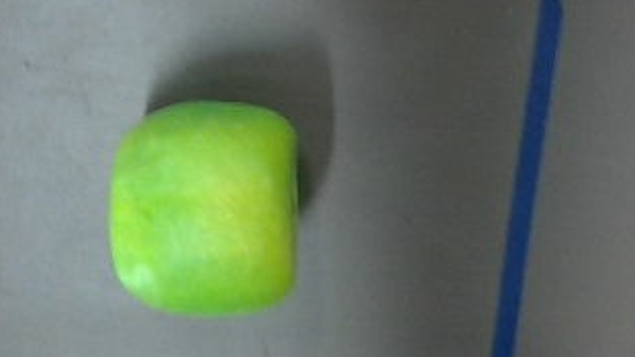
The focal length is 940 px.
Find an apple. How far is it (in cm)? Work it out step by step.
Location: (205, 170)
Endpoints: (202, 103), (202, 315)
Size in pixels = 315 - 103 = 212 px
Actual size: about 7.6 cm
Distance from the camera = focal length * actual size / size in pixels = 940 * 7.6 / 212 = 33.7 cm
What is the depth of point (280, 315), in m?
0.41
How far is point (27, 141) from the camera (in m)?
0.39
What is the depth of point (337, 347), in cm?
41.9
